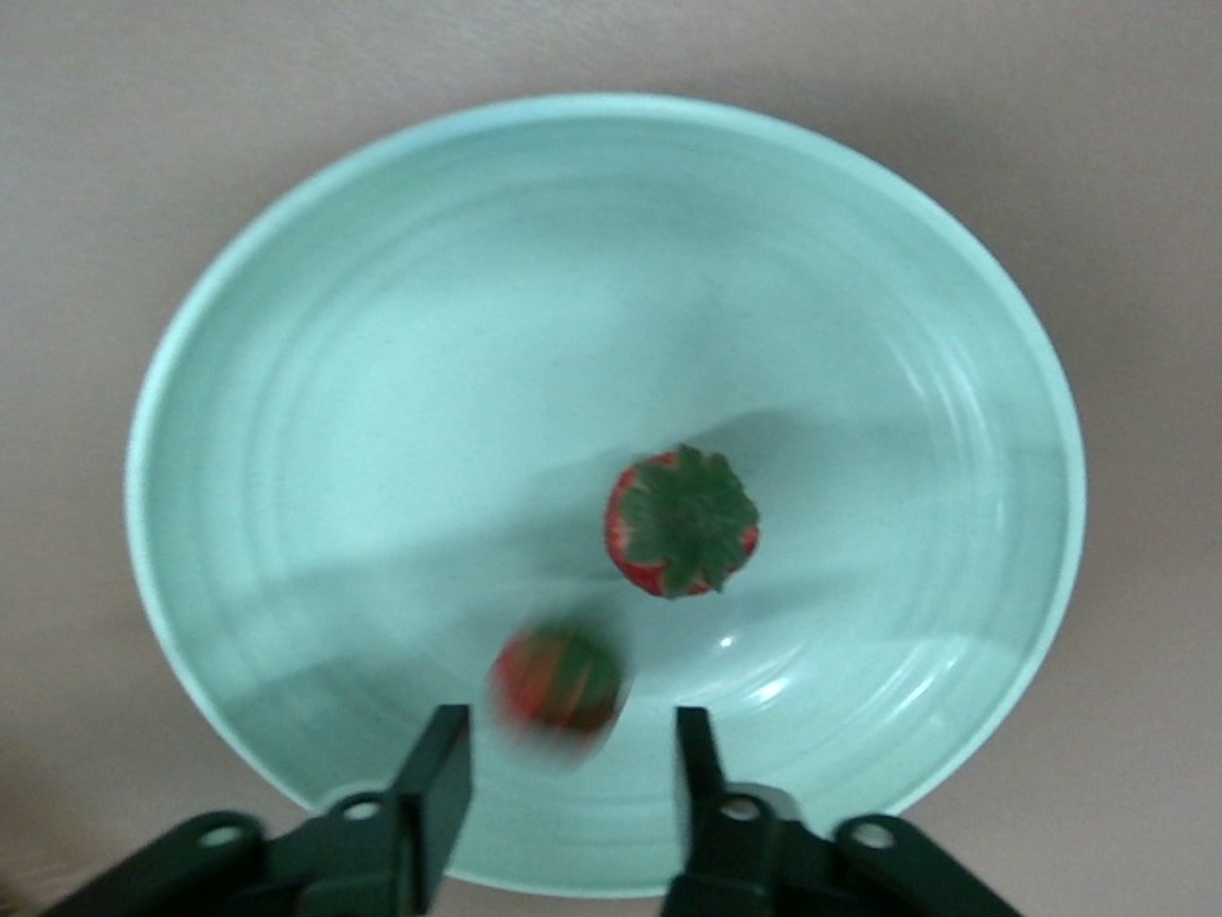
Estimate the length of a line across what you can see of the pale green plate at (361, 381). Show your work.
True span ~ 18.8 cm
Edges: (160, 642), (1046, 334)
Span in pixels = sqrt((1046 - 160)**2 + (642 - 334)**2) = 938 px
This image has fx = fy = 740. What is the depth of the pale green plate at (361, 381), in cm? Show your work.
Distance from the camera = focal length * true span / span in pixels = 740 * 18.8 / 938 = 14.8 cm
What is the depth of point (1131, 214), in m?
0.148
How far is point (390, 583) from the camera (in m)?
0.178
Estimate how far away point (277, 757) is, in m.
0.179
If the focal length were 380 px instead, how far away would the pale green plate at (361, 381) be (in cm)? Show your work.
Distance from the camera = focal length * true span / span in pixels = 380 * 18.8 / 938 = 7.6 cm
